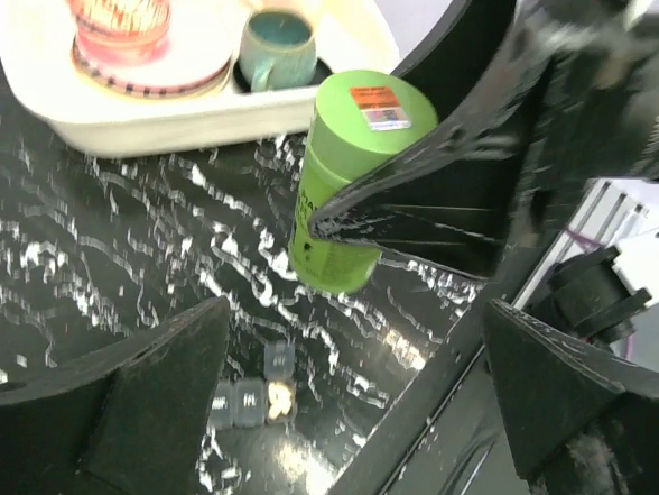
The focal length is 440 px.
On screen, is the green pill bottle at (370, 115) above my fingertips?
yes
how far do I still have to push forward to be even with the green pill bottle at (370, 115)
66 millimetres
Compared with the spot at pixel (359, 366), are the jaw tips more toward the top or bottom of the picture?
top
